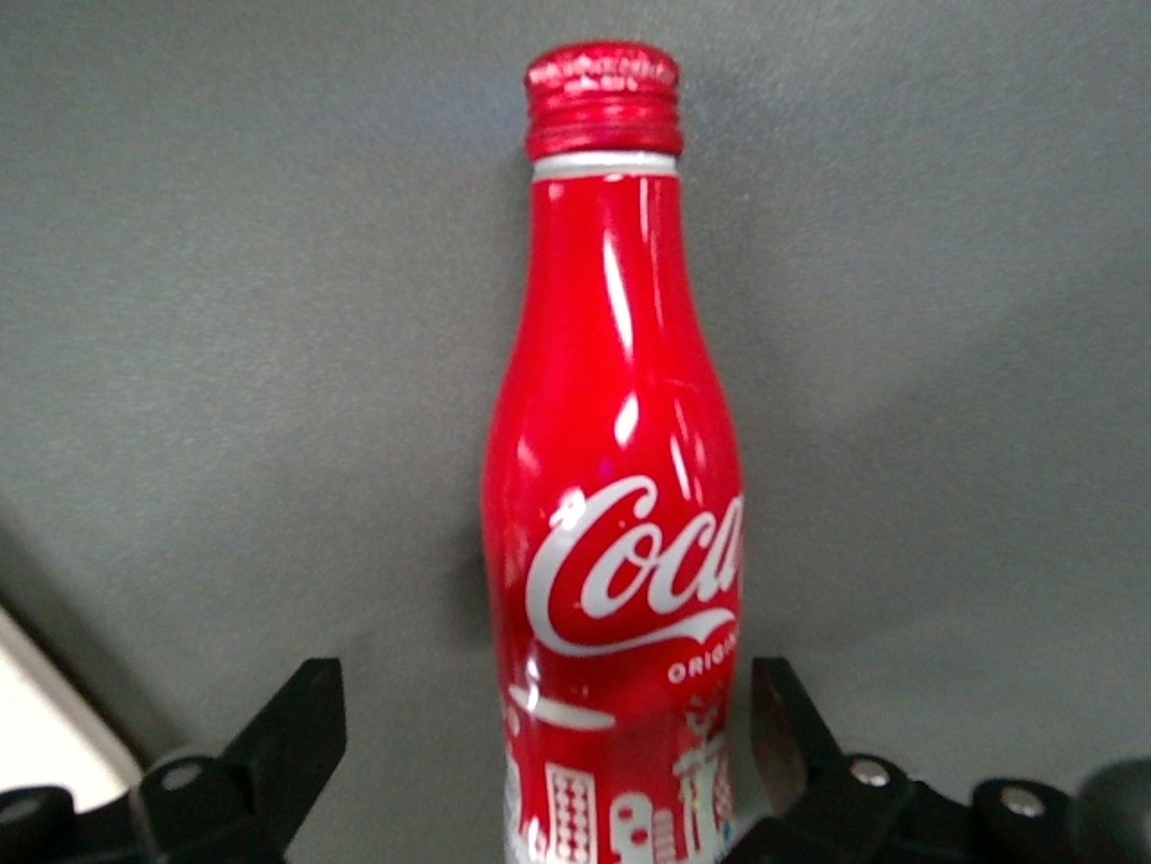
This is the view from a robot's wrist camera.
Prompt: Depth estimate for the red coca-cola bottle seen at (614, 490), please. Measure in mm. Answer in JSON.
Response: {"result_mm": 111}

